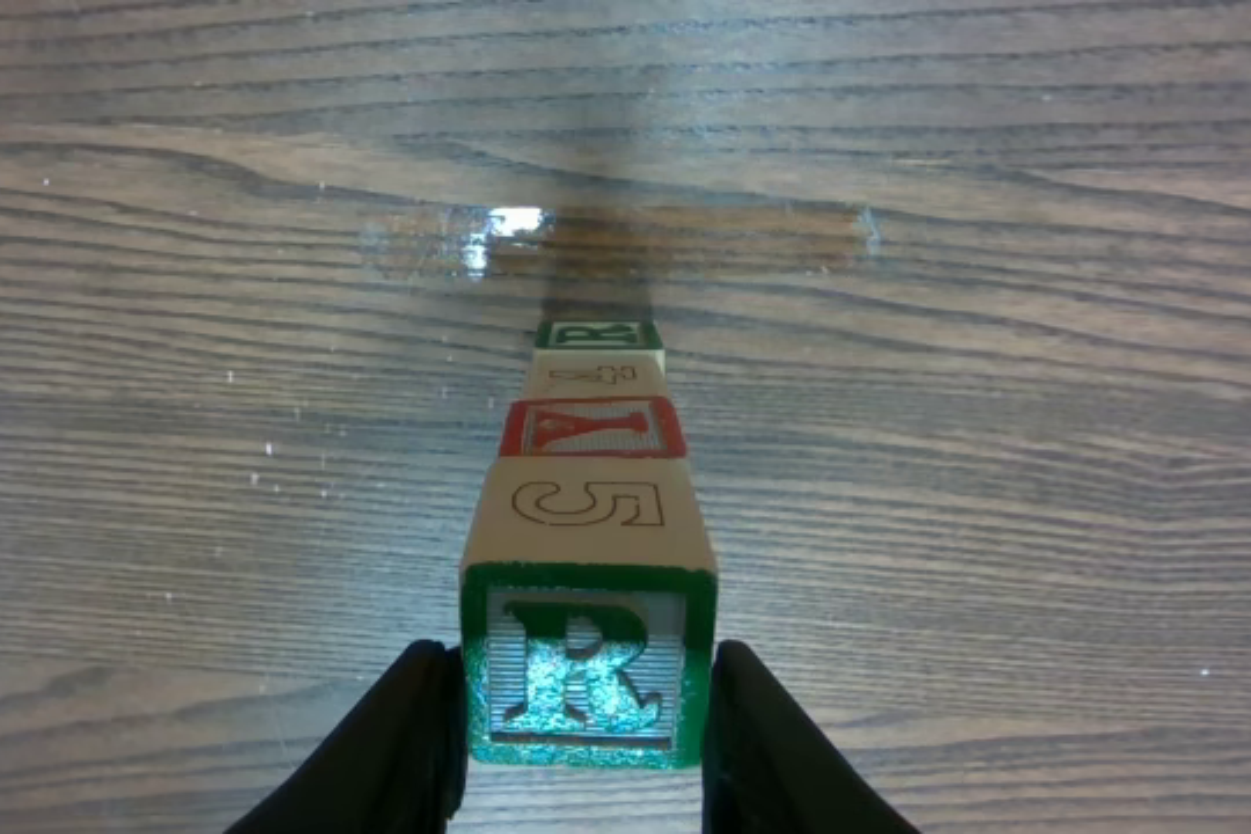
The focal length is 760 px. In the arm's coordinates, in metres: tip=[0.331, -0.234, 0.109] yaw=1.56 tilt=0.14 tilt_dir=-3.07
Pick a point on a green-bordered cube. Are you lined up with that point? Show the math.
Green-bordered cube: at (589, 559)
Going straight down, the gripper lands at: (552, 685)
Gap right in the picture ≈ 0.004 m
Gap up in the picture ≈ 0.018 m
Picture right, in the arm's axes = (cos(yaw), sin(yaw)) = (cos(1.56), sin(1.56)) = (0.011, 1.000)
Picture up, in the arm's axes = (-sin(yaw), cos(yaw)) = (-1.000, 0.011)
Move = gap right × picture right + gap up × picture up = 0.004 × (0.011, 1.000) + 0.018 × (-1.000, 0.011) = (-0.018, 0.004) m
Target = tip + move = (0.331, -0.234) + (-0.018, 0.004) = (0.313, -0.230) m
Length of the move = √((-0.018)² + 0.004²) = 0.018 m
Lined up (within 0.02 m)? 0.018 < 0.02, so yes
